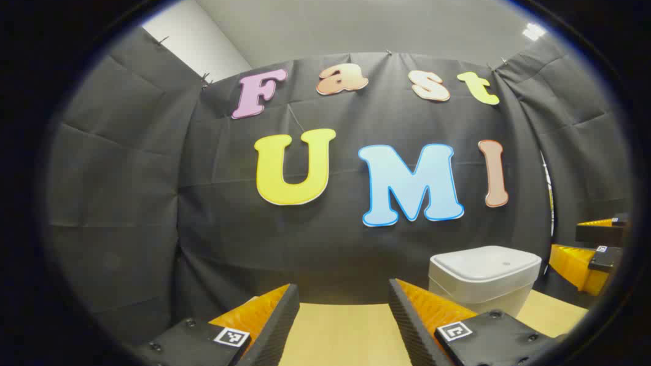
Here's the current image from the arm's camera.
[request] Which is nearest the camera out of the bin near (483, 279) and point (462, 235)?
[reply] bin near (483, 279)
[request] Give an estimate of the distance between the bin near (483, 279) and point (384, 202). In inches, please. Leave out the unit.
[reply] 20.7
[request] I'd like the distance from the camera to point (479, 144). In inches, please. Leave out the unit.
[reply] 28.5
